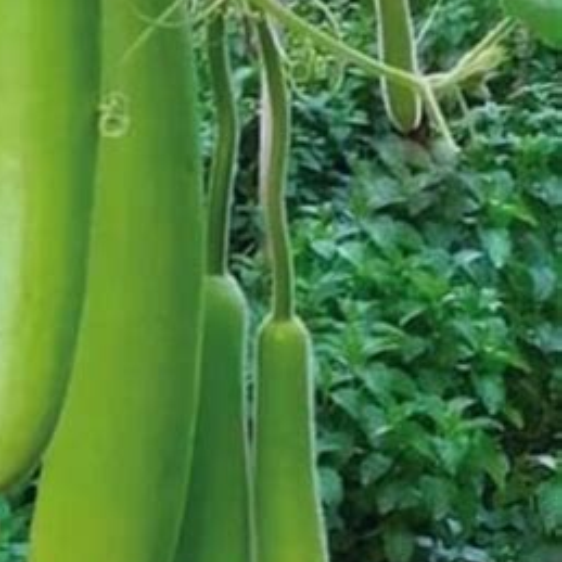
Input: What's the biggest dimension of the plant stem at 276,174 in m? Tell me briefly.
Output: Roughly 0.17m at its longest.
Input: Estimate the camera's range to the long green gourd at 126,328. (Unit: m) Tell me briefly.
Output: Roughly 1.56m.
